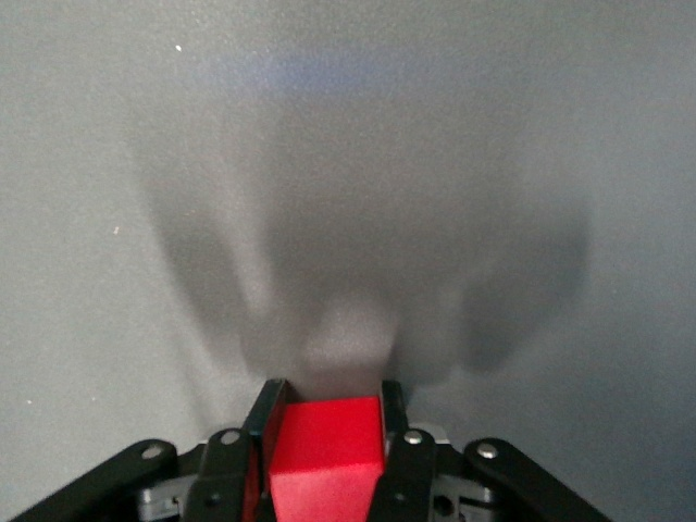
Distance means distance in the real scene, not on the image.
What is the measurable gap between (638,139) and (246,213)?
0.409 feet

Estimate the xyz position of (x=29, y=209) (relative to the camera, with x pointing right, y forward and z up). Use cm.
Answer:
(-10.4, 13.6, 1.7)

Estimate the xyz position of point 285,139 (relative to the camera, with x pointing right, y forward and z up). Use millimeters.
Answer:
(-20, 129, 38)

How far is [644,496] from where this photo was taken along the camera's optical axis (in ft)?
0.55

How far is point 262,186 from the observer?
0.437 ft

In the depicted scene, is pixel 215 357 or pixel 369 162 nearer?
pixel 369 162

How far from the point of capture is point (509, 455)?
0.11m

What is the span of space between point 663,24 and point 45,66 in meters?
0.18

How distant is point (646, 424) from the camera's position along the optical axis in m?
0.16

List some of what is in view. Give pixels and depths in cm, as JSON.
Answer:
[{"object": "red cube", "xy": [326, 456], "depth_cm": 12.9}]

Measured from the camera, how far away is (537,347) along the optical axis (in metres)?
0.15

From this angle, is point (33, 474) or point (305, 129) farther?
point (33, 474)

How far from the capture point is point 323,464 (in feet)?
0.41

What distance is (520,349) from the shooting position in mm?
150

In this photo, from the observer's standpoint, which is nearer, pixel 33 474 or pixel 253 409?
pixel 253 409

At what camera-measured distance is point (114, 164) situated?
131 mm

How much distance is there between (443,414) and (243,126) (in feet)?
0.40

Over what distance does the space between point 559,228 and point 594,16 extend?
0.203ft
